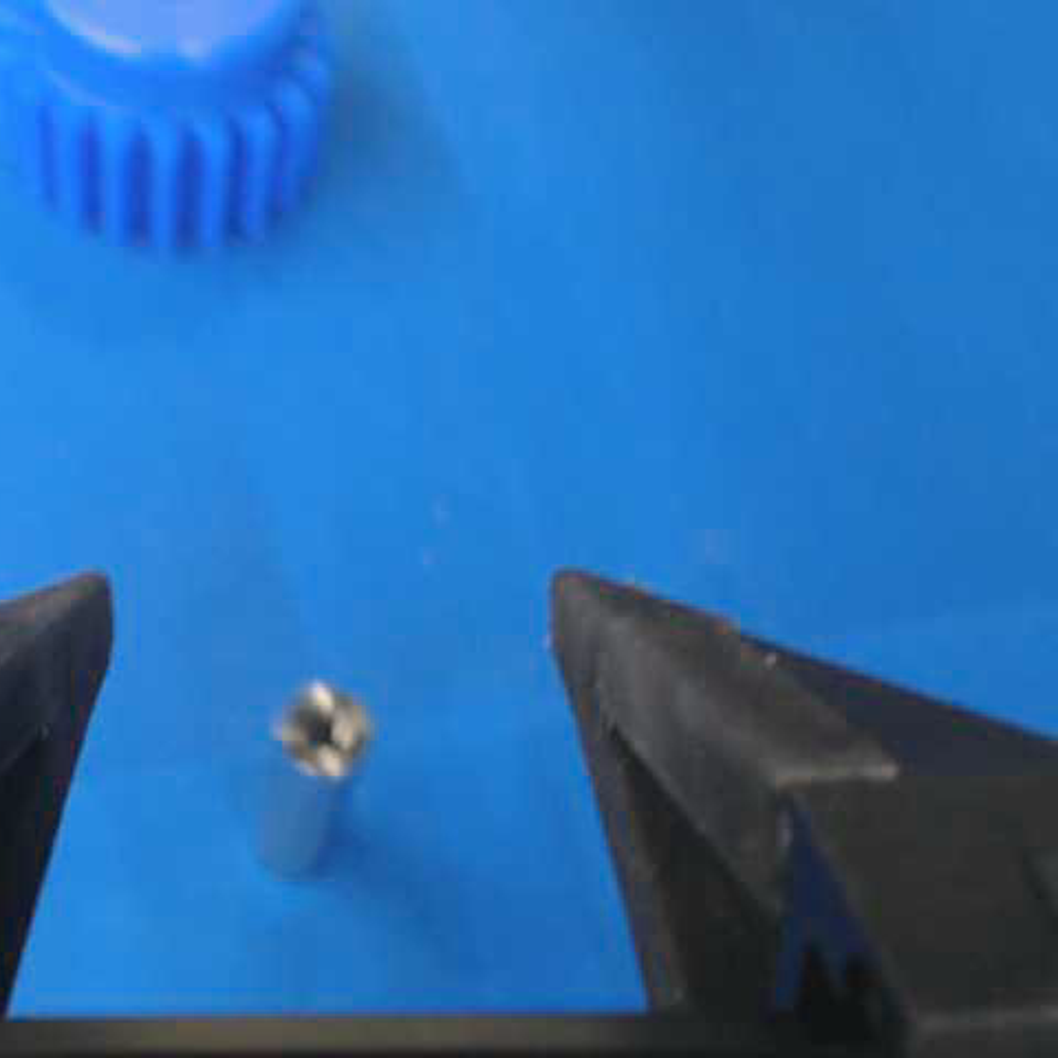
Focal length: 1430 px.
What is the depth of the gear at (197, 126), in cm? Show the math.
Physical size: about 6.1 cm
Edges: (3, 126), (325, 126)
Size in the image = 325 - 3 = 322 px
Depth = focal length * physical size / size in the image = 1430 * 6.1 / 322 = 27.1 cm
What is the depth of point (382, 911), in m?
0.214
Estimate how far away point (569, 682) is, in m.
0.159
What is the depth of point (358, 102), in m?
0.303
